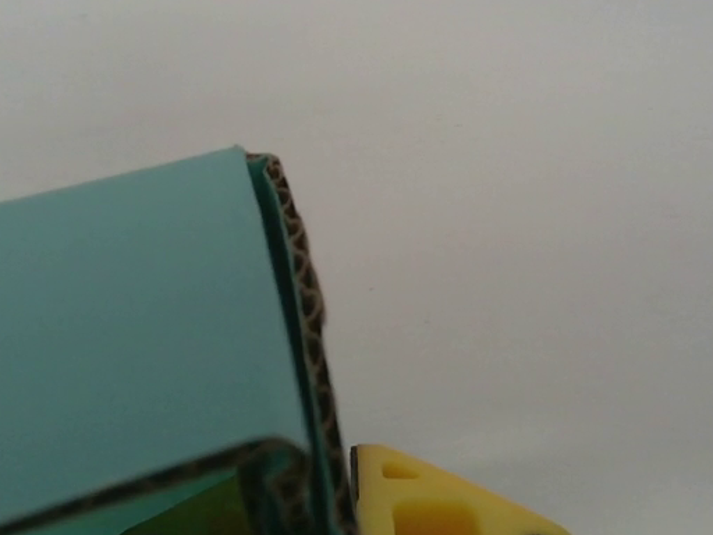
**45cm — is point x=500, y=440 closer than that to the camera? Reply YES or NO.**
YES.

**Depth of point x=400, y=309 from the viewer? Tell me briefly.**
Depth: 20.2cm.

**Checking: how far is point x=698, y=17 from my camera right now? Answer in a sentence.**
That's 25.4cm.

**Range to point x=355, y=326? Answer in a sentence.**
The depth is 19.9cm.

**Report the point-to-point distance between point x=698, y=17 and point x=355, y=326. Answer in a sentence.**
My estimate is 21.6cm.

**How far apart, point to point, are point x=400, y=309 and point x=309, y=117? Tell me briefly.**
9.1cm

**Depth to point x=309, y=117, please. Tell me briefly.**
Roughly 23.0cm from the viewpoint.

